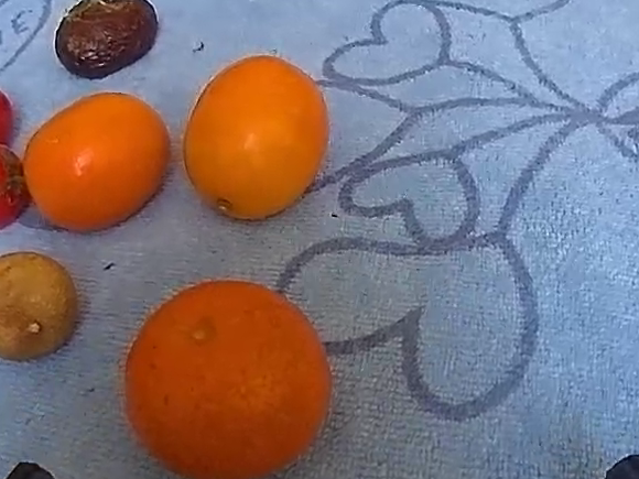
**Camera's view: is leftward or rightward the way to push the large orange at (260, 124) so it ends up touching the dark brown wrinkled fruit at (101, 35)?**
Leftward

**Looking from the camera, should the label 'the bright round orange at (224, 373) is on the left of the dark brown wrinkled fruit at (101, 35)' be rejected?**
Yes

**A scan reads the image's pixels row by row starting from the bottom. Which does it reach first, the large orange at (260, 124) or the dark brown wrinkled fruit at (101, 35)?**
The large orange

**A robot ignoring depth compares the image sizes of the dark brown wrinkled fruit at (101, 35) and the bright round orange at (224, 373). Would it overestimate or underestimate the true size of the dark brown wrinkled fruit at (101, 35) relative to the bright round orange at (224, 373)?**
Underestimate

